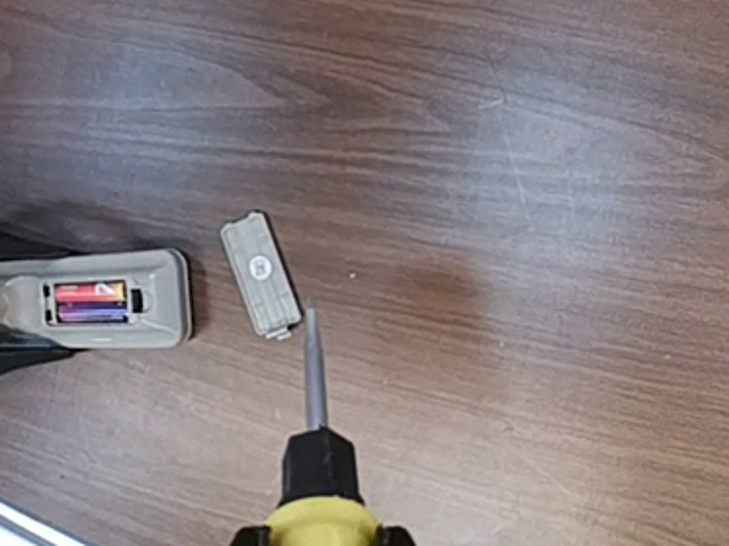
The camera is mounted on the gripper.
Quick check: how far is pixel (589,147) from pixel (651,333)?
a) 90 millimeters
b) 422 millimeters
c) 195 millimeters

a

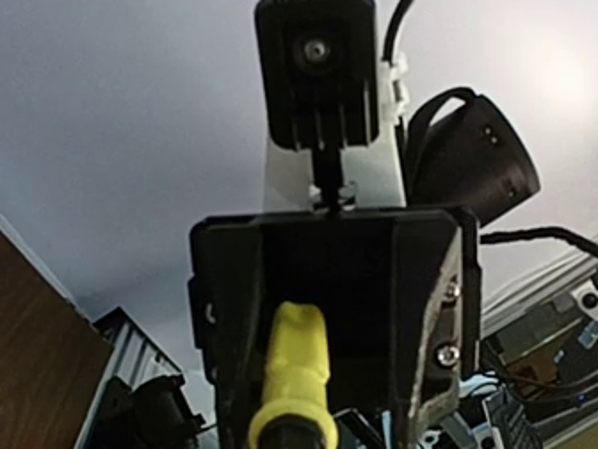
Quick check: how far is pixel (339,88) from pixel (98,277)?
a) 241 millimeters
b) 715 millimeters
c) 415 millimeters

b

